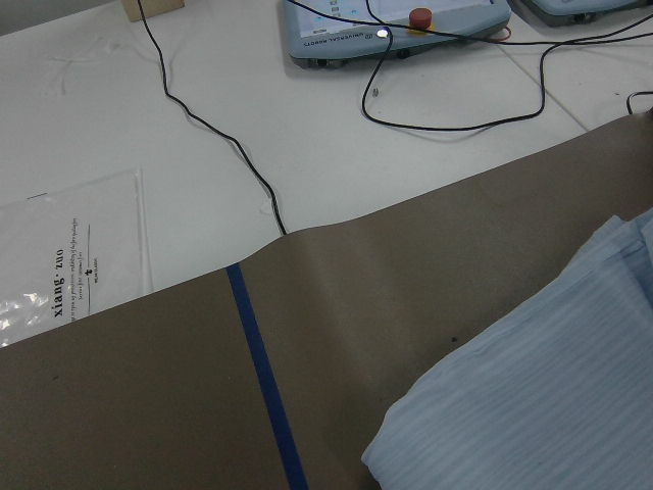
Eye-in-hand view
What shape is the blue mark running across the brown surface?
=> A long, straight, narrow strip
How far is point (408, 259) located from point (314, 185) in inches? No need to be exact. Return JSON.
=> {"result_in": 9}
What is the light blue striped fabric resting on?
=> The light blue striped fabric is lying on the brown surface.
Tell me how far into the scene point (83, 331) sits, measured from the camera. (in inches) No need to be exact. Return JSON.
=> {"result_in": 13}
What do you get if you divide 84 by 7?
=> Dividing 84 by 7 gives 12.
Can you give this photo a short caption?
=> Striped blue cloth on a brown work surface
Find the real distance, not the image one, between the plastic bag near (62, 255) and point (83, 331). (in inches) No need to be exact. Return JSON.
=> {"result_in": 8}
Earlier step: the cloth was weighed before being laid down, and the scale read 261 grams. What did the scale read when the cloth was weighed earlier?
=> The scale read 261 grams.
